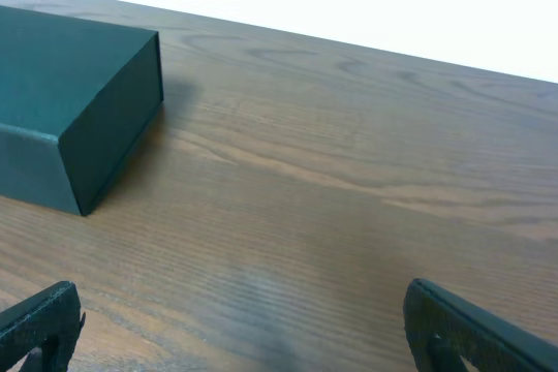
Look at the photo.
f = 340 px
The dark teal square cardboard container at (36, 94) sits 229 mm from the gripper's fingertips.
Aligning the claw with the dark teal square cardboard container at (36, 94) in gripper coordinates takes 146 mm to the left and 30 mm up.
